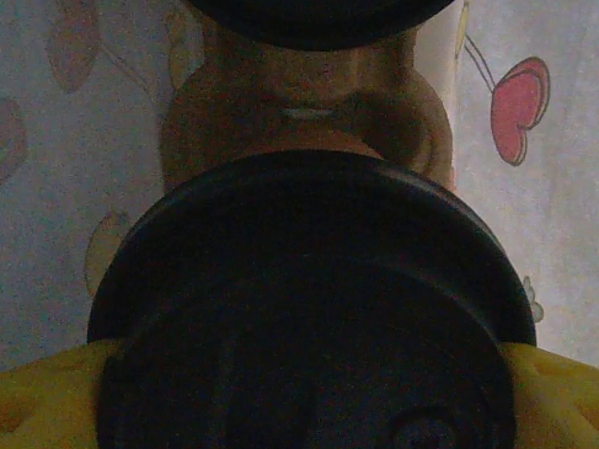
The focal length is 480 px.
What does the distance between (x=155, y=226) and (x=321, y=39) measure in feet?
0.17

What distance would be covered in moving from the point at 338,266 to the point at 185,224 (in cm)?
2.8

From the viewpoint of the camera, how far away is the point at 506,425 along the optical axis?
2.90 inches

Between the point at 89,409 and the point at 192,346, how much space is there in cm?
2.0

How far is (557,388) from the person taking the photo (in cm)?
7.3

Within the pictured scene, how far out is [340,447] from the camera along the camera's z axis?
74 mm

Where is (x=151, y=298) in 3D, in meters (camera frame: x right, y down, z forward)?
(-0.024, 0.012, 0.078)

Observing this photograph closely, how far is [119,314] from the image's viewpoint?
0.09 metres

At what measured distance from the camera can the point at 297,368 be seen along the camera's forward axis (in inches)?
2.76

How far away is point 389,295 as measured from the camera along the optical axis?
67 millimetres

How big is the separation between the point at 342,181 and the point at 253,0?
44mm

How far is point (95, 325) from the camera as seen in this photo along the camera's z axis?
3.42 inches

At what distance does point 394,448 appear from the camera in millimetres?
74

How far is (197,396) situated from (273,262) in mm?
23

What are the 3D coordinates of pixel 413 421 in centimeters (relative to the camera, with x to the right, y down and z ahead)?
(1.7, 2.9, 7.2)

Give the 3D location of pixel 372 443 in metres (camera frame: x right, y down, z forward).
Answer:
(0.011, 0.033, 0.074)

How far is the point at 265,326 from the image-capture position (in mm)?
68
